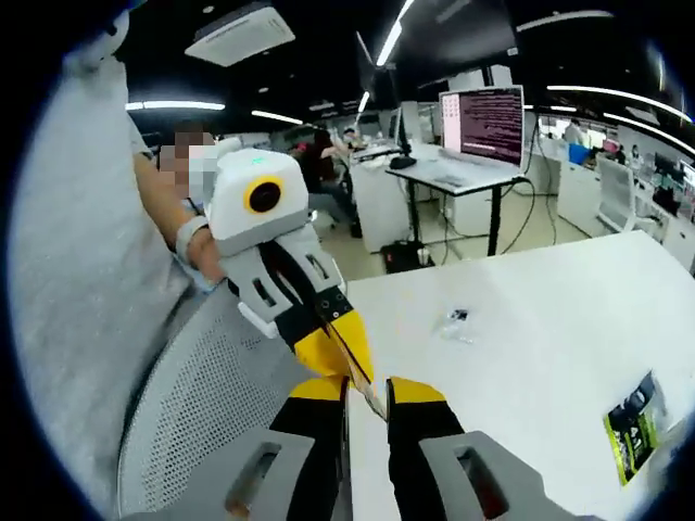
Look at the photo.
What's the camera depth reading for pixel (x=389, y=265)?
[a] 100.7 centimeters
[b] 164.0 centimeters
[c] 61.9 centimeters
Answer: [b] 164.0 centimeters
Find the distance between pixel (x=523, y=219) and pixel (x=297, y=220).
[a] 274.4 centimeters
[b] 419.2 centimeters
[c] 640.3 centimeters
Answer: [a] 274.4 centimeters
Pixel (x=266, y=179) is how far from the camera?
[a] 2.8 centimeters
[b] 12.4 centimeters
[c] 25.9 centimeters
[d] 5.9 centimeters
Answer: [b] 12.4 centimeters
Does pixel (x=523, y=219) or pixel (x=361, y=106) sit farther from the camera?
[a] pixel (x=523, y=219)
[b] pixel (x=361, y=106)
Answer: [b] pixel (x=361, y=106)
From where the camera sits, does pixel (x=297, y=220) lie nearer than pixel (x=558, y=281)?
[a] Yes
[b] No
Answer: [a] Yes
